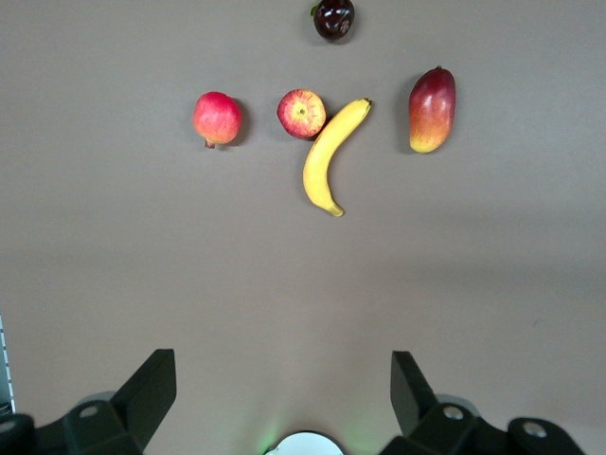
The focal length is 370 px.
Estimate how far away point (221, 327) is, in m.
0.700
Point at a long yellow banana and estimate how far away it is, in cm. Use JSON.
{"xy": [337, 130], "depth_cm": 56.8}
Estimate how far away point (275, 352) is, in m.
0.696
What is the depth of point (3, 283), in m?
0.738
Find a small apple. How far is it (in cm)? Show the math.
Pixel: (301, 113)
Edge pixels: (289, 92), (315, 134)
Size in pixels = √((315 - 289)² + (134 - 92)²) = 49 px
Physical size ≈ 7.2 cm
Depth = focal length × physical size / size in pixels = 370 × 7.2 / 49 = 54.4 cm
